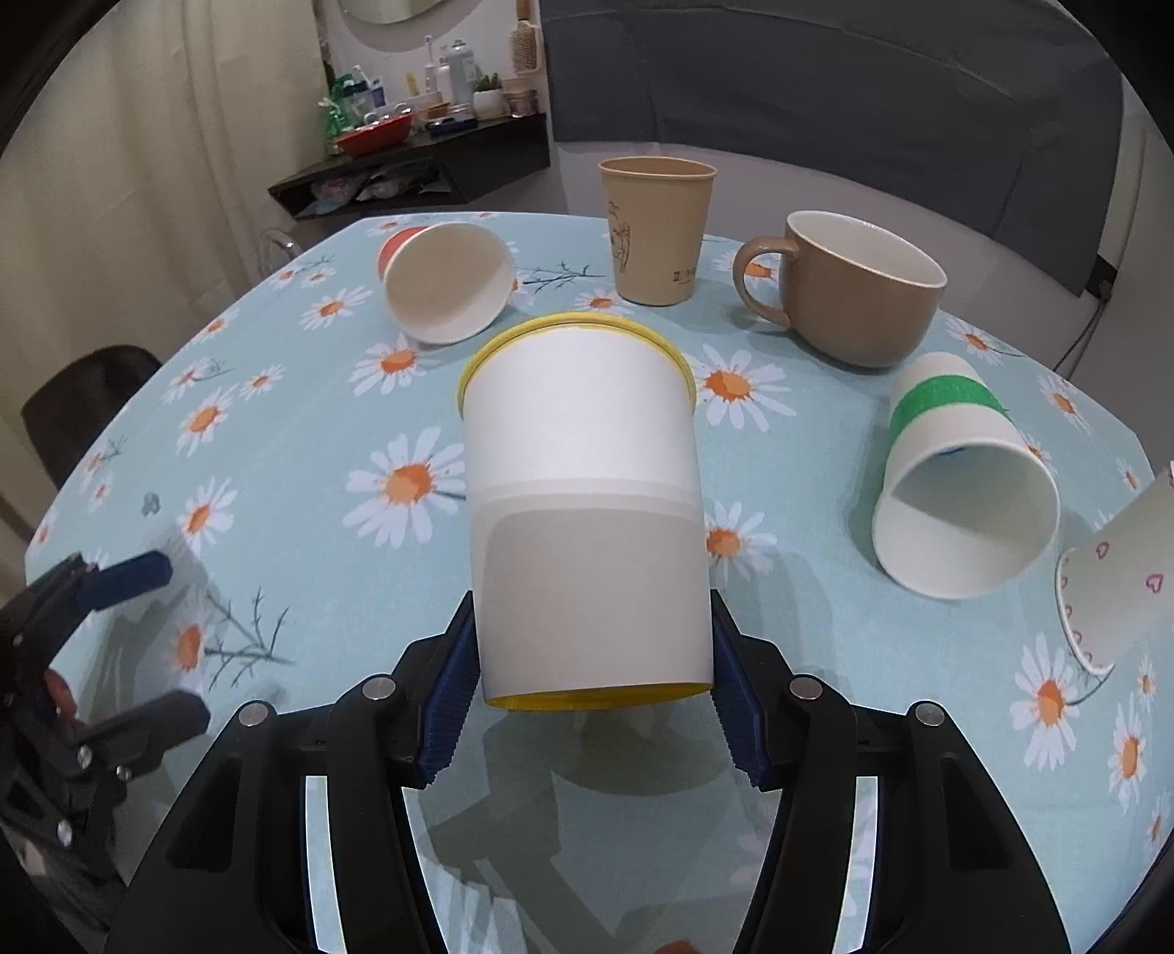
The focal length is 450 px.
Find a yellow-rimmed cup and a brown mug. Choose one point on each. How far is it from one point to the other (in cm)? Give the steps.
Yellow-rimmed cup: pixel (584, 507), depth: about 9.2 cm
Brown mug: pixel (852, 294), depth: about 17.7 cm
Offset in the image plane: about 16.3 cm
Depth offset = 17.7 - 9.2 = 8.5 cm
Distance = sqrt(offset in the image plane^2 + depth offset^2) = sqrt(16.3^2 + 8.5^2) = 18.4 cm
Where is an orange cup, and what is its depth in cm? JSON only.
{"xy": [448, 283], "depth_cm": 23.2}
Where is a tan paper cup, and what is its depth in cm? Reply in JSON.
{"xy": [655, 232], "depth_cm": 21.7}
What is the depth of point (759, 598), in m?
0.143
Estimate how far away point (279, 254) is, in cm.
82.5
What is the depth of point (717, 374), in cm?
21.6
